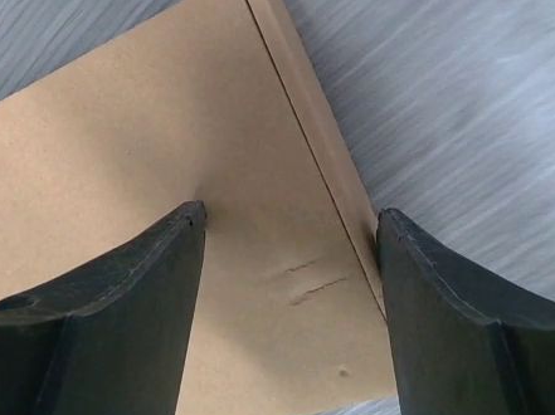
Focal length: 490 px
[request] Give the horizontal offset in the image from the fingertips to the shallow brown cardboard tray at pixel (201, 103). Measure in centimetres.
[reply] left 2.5
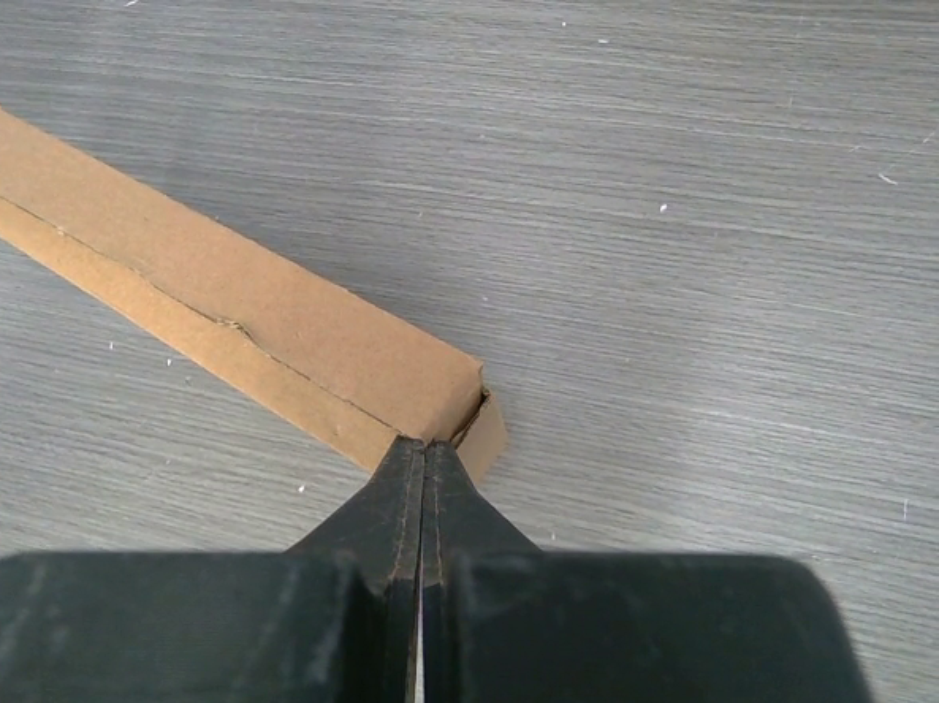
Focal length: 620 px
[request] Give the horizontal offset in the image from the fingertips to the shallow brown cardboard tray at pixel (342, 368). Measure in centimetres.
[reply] left 1.9
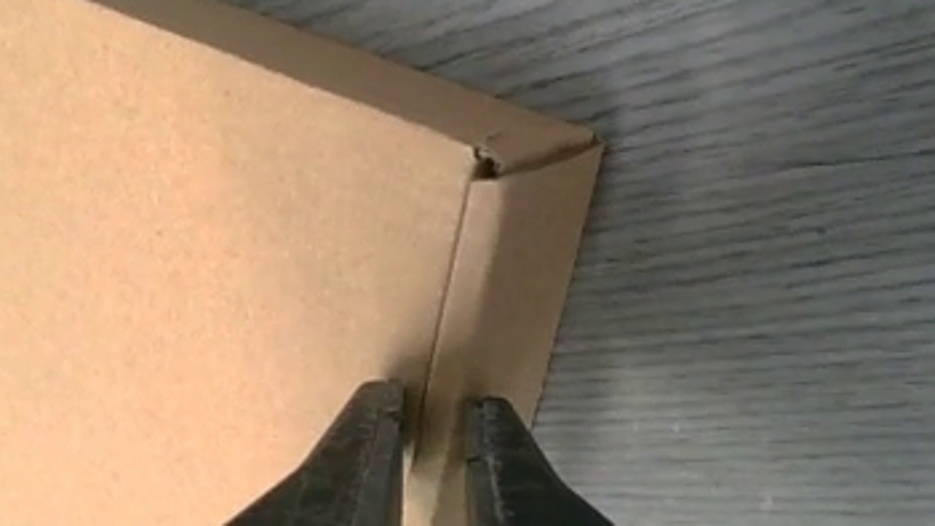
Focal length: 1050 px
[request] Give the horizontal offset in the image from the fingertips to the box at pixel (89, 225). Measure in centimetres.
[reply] left 5.8
